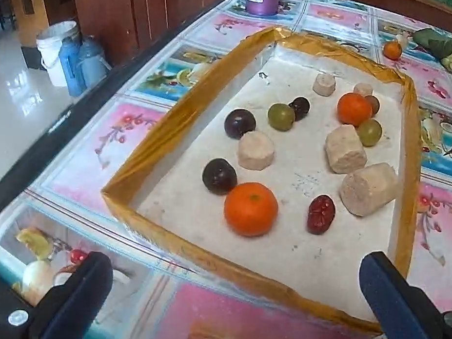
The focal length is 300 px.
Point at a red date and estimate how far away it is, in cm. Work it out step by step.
Position in the image: (321, 214)
Opposite edges: (317, 235), (324, 195)
Apparent size = √((324 - 317)² + (235 - 195)²) = 41 px
Physical size ≈ 2.8 cm
Depth = focal length · physical size / apparent size = 300 · 2.8 / 41 = 20.5 cm
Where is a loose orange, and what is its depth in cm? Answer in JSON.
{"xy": [392, 50], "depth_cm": 40.1}
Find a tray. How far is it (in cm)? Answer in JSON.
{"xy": [161, 143], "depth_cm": 21.6}
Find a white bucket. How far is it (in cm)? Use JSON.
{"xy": [54, 46], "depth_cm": 144.3}
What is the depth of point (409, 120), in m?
0.261
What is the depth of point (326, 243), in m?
0.197
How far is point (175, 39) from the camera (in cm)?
40.0
